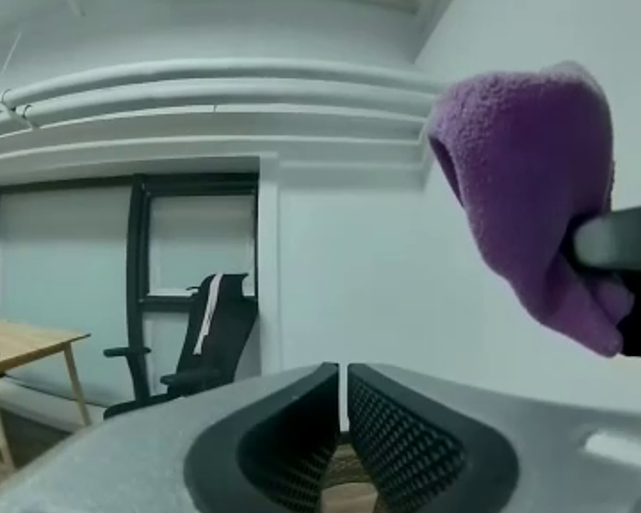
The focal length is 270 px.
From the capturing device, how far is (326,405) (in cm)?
9.8

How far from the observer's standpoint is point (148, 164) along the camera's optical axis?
154.1cm

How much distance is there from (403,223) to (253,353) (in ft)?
4.024

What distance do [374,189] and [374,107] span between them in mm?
477

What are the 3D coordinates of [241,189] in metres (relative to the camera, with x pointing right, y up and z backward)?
(-0.540, 0.445, -1.758)

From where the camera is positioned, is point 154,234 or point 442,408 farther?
point 154,234

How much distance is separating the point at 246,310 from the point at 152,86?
1.303 meters

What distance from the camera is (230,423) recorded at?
6.7 cm

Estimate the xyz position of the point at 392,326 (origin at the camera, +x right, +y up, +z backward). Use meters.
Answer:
(0.416, -0.417, -1.524)

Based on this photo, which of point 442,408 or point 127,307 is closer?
point 442,408

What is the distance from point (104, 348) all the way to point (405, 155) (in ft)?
8.321

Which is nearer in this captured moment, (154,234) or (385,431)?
(385,431)

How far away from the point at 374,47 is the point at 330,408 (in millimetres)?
2006

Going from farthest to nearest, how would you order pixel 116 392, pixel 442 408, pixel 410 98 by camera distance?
pixel 116 392 → pixel 410 98 → pixel 442 408

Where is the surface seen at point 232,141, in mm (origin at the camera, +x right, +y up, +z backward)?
(-542, 684, -1510)

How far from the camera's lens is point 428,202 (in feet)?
4.994

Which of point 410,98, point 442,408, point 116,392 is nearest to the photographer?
point 442,408

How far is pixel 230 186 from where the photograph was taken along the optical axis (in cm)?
174.1

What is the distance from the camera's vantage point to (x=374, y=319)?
59.87 inches

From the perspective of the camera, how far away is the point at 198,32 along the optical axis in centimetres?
138.1

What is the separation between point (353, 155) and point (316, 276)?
762mm

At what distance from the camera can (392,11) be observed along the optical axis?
1.474 meters

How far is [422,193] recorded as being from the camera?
156.7cm
